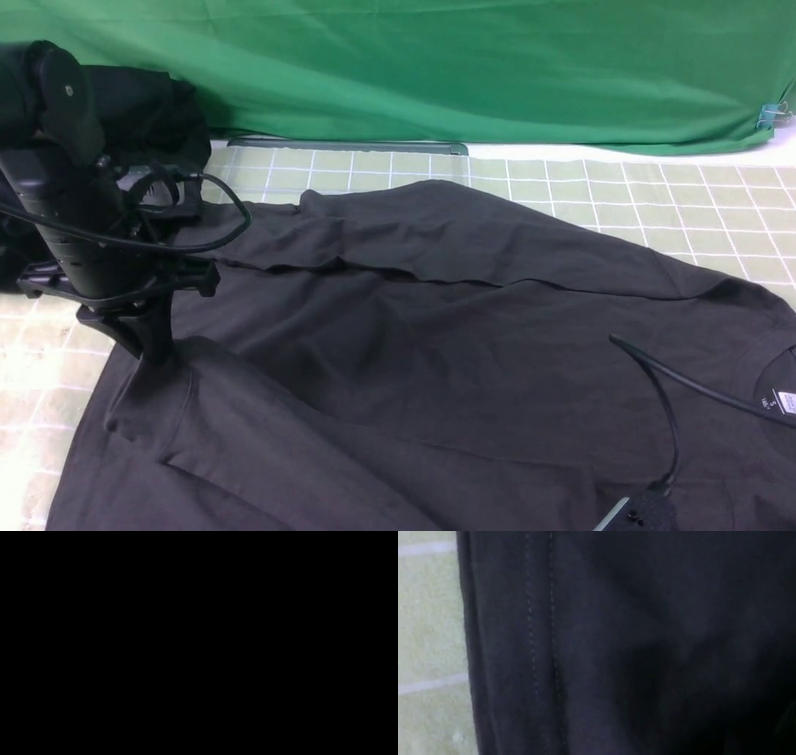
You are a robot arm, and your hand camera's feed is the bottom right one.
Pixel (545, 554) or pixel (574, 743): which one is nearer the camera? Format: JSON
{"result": "pixel (545, 554)"}
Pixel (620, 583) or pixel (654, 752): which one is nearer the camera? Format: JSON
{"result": "pixel (620, 583)"}
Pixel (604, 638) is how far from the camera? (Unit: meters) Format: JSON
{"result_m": 0.160}
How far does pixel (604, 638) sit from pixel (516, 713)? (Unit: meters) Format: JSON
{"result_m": 0.034}
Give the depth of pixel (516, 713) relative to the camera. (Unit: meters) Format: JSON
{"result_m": 0.165}
